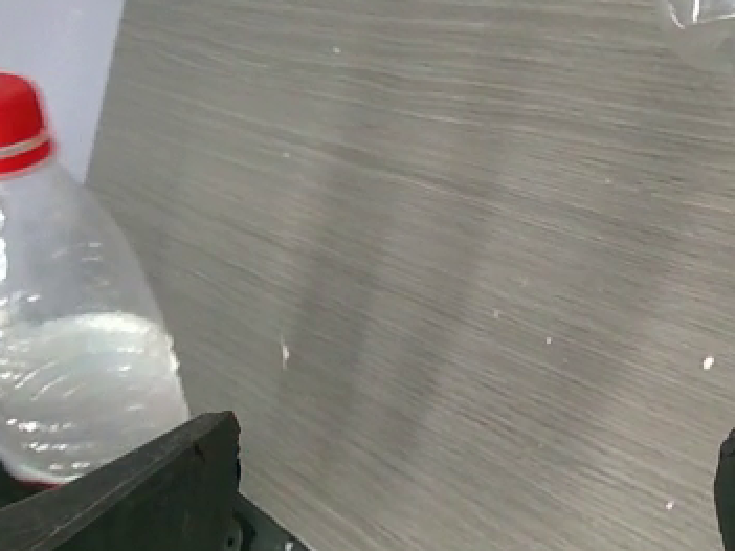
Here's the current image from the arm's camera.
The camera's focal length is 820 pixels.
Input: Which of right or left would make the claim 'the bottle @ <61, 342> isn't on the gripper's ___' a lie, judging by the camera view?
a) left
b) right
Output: a
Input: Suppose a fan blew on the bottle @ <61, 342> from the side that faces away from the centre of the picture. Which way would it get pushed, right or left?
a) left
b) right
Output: b
